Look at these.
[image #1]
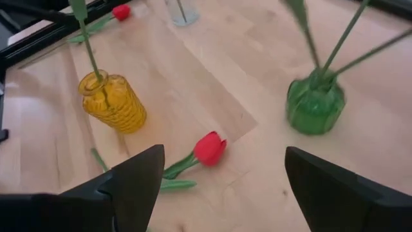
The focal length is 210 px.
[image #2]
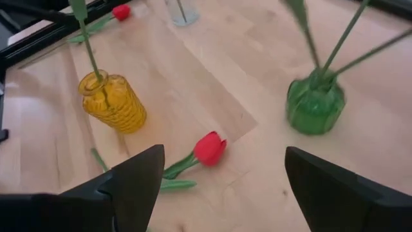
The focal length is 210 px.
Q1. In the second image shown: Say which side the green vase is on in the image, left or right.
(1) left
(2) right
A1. 2

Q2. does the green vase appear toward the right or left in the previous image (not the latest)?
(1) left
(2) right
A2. 2

